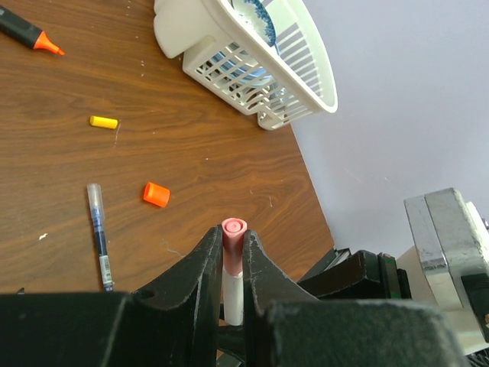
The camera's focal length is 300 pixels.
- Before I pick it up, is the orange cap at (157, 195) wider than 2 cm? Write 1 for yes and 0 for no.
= 1
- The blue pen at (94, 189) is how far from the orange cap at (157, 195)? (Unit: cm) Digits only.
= 8.0
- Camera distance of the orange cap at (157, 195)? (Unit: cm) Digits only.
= 39.8
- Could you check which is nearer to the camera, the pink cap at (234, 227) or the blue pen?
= pink cap
